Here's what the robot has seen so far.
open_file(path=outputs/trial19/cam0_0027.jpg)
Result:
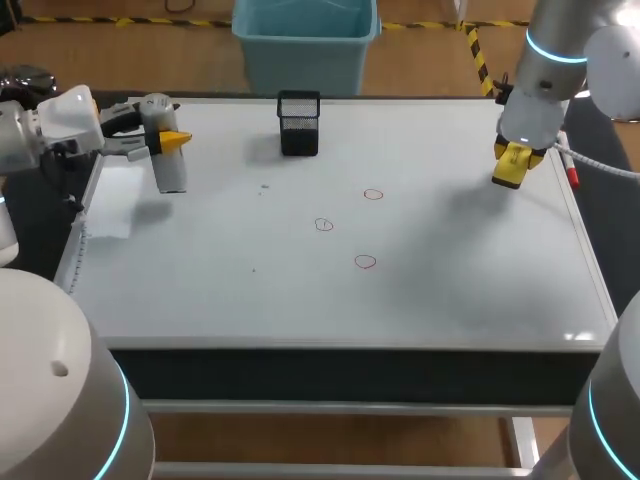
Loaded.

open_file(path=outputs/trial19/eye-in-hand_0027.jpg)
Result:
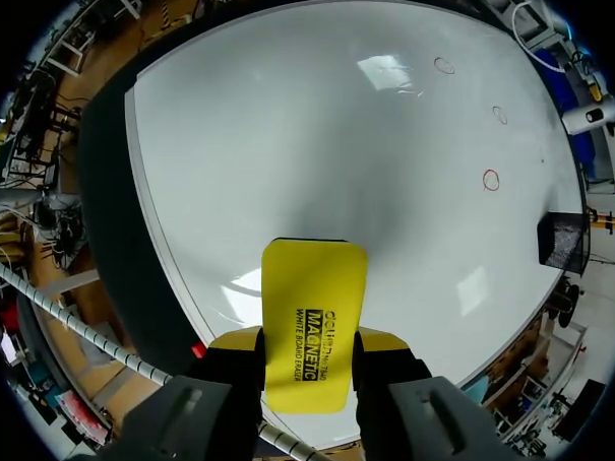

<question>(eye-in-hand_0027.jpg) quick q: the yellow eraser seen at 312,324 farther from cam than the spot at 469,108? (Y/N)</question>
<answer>N</answer>
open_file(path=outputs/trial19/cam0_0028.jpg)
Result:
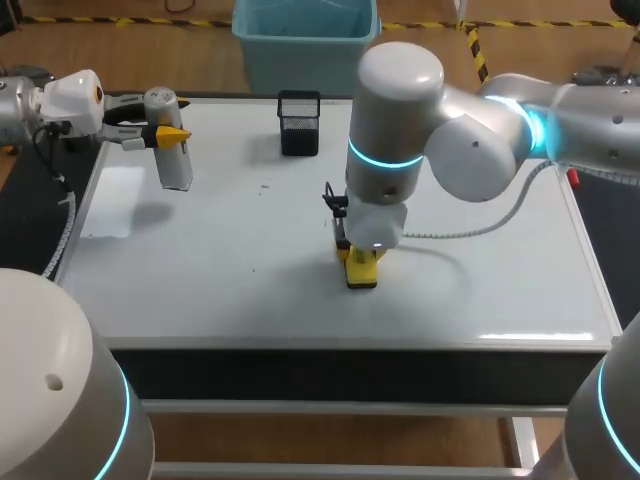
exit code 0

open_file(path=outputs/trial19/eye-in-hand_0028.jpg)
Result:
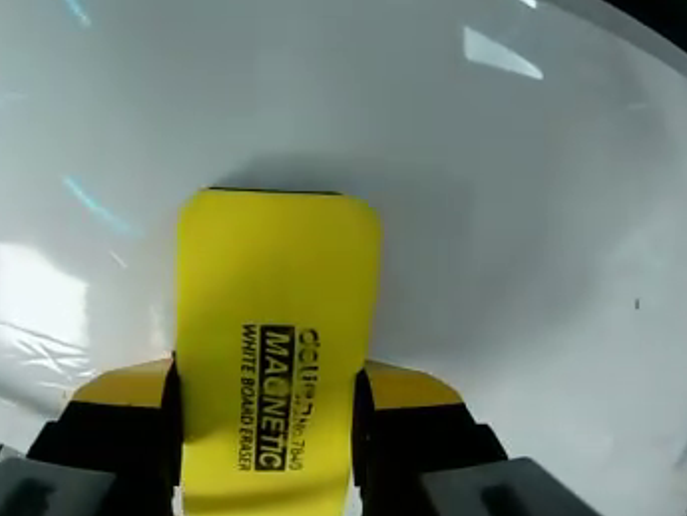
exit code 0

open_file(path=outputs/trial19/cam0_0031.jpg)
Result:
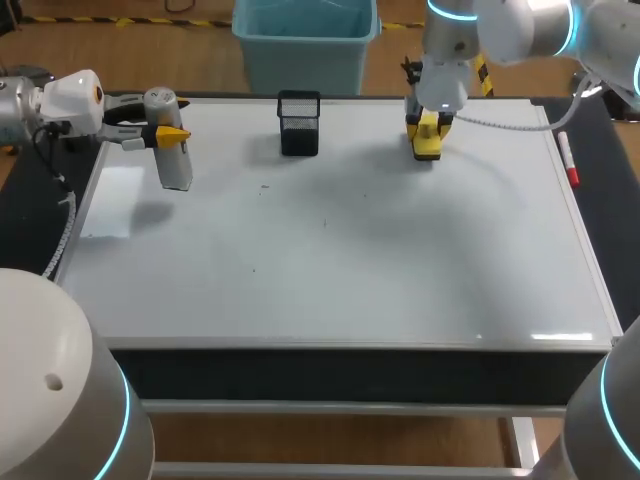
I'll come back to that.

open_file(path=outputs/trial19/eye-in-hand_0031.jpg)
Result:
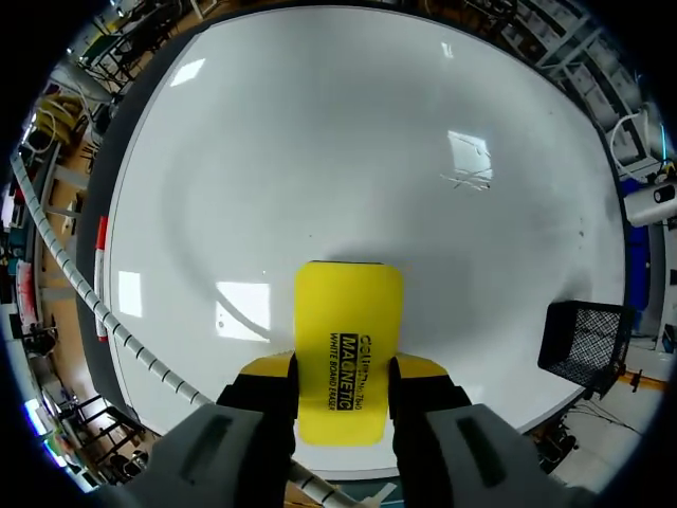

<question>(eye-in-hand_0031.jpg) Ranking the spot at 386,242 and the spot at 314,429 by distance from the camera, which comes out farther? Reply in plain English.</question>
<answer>The spot at 386,242 is the farther one.</answer>
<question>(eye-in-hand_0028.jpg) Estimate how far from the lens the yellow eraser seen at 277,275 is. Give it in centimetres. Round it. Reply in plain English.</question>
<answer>The depth is 9 centimeters.</answer>
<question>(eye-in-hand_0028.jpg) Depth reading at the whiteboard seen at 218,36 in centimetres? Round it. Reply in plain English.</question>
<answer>About 11 centimeters from the camera.</answer>
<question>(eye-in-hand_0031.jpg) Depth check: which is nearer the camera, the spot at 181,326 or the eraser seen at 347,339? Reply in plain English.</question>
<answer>The closer one is the eraser seen at 347,339.</answer>
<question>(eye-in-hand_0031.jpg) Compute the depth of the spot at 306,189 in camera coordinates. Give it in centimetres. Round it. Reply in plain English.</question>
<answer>15 centimeters.</answer>
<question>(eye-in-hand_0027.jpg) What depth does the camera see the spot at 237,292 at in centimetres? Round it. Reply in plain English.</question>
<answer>Roughly 17 centimeters from the viewpoint.</answer>
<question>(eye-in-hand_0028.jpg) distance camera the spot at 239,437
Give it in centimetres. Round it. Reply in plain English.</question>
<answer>9 centimeters, roughly.</answer>
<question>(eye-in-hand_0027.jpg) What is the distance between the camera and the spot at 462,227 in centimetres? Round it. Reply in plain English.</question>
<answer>Roughly 18 centimeters from the viewpoint.</answer>
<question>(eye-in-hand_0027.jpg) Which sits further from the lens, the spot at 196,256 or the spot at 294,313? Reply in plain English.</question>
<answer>I'd go with the spot at 196,256.</answer>
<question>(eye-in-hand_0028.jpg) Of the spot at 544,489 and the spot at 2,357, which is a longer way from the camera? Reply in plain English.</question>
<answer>That would be the spot at 2,357.</answer>
